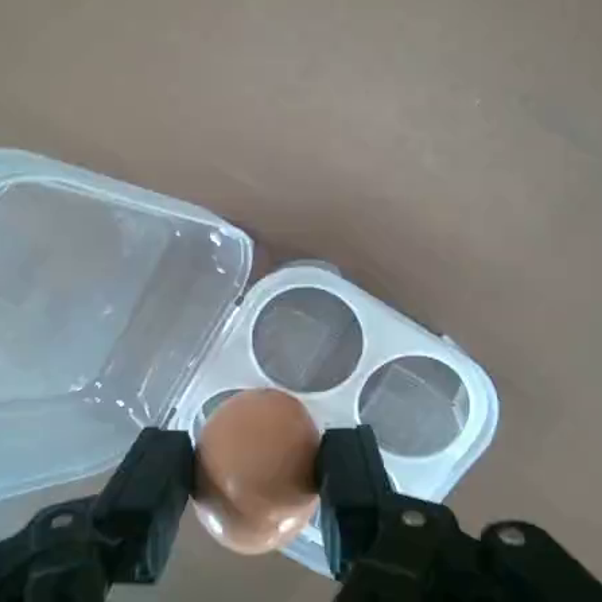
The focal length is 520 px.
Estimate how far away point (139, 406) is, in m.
0.194
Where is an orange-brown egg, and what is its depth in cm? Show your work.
Pixel: (255, 467)
Edge pixels: (255, 554), (259, 388)
Span in pixels = √((259 - 255)² + (554 - 388)²) = 166 px
Physical span ≈ 4.2 cm
Depth = focal length · physical span / span in pixels = 520 · 4.2 / 166 = 13.2 cm
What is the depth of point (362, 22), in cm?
19.6
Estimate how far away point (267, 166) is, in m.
0.210
